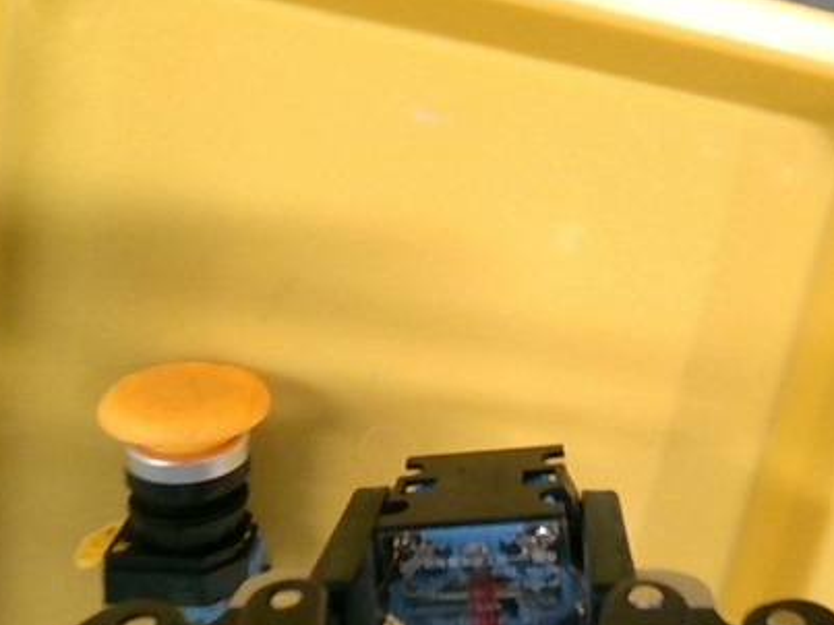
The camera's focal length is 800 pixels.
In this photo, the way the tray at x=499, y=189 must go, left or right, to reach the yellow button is left.
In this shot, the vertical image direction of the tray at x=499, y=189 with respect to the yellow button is up.
